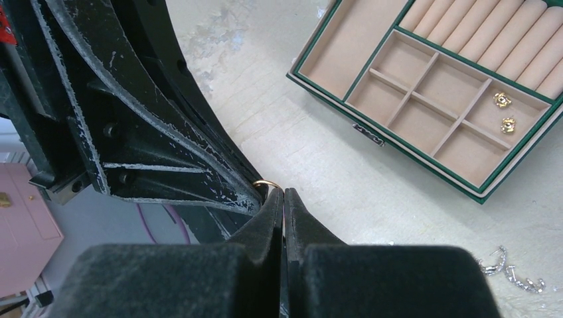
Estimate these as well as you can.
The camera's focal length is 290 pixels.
Distance of pixel (253, 94) from the lens (cm)? Reply in plain English.
Answer: It's roughly 40.9 cm from the lens.
i need the depth for pixel (477, 236)
Use cm. Reply in plain English.
Answer: 28.8 cm.
Tell me the distance between the camera and pixel (130, 260). Use cm. Reply in plain English.
Answer: Roughly 3.3 cm.
Is pixel (338, 198) or is pixel (186, 230) the farther one from the camera? Reply in plain English.
Answer: Pixel (186, 230) is the farther one.
Of the two, pixel (271, 136) and pixel (367, 292), which is closest to the camera? Reply in plain English.
Answer: Pixel (367, 292) is nearer the lens.
In three-dimensional space, how far apart are pixel (253, 94) and pixel (130, 260) (cm)? Reply in plain English.
Answer: roughly 39.3 cm
Report the point-to-point distance between pixel (338, 198) and pixel (186, 230). Use cm. Reply in plain English.
Answer: I get 24.9 cm.
Could you tell me how far apart pixel (271, 136) and pixel (367, 292) really are (cm)? Reply in plain English.
Answer: Just about 36.9 cm.
